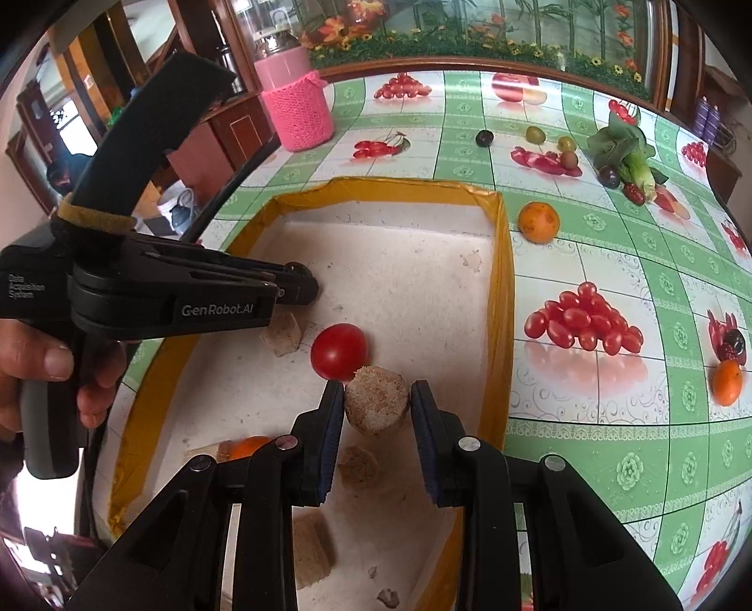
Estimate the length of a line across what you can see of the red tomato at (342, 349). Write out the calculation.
Actual size ~ 3.3 cm
Edges: (316, 373), (363, 331)
Apparent size = sqrt((363 - 316)**2 + (373 - 331)**2) = 63 px
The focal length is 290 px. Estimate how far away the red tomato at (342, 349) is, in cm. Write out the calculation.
Distance = focal length * actual size / apparent size = 290 * 3.3 / 63 = 15.2 cm
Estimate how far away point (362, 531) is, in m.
0.113
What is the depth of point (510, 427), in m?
0.130
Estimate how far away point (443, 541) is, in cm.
10.3
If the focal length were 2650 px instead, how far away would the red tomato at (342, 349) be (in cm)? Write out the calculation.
Distance = focal length * actual size / apparent size = 2650 * 3.3 / 63 = 138.8 cm
